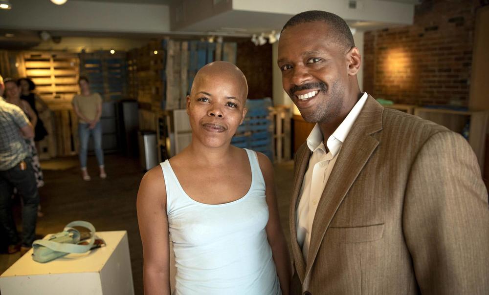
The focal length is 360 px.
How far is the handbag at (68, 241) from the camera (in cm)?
216.4
